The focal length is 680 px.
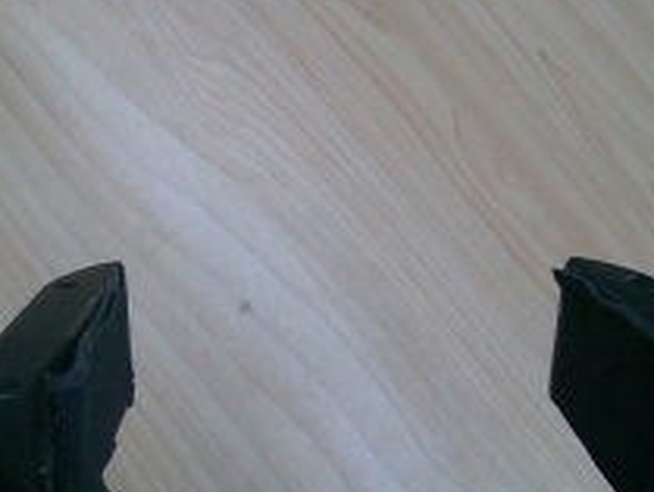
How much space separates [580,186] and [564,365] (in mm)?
201

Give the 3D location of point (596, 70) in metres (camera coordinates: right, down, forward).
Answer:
(0.121, -0.079, 0.314)

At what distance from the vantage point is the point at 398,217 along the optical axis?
0.803 ft

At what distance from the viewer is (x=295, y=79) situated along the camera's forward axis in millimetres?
255

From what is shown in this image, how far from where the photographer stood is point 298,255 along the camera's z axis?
225mm

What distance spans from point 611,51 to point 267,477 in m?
0.25

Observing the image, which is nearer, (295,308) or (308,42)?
(295,308)

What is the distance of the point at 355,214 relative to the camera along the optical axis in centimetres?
23.9

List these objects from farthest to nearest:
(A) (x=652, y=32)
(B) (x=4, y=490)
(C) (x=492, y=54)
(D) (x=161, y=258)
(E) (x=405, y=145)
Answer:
(A) (x=652, y=32) → (C) (x=492, y=54) → (E) (x=405, y=145) → (D) (x=161, y=258) → (B) (x=4, y=490)

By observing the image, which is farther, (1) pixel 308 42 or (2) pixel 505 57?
(2) pixel 505 57

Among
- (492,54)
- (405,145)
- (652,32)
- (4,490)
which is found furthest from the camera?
(652,32)

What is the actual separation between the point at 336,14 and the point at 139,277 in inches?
5.51

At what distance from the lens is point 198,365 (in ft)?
0.65

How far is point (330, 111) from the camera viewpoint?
25.4 cm

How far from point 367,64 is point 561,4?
11.6cm

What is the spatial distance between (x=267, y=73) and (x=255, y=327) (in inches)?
3.89

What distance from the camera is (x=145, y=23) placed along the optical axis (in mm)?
244

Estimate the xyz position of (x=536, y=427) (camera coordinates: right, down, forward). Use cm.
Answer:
(6.9, 6.0, 22.8)

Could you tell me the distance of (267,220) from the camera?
8.91 inches

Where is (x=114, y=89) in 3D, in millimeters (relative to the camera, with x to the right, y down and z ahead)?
(-73, -53, 228)

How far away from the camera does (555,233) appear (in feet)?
0.87

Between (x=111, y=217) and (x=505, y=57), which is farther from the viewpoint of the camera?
(x=505, y=57)

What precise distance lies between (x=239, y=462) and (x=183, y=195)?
0.09m
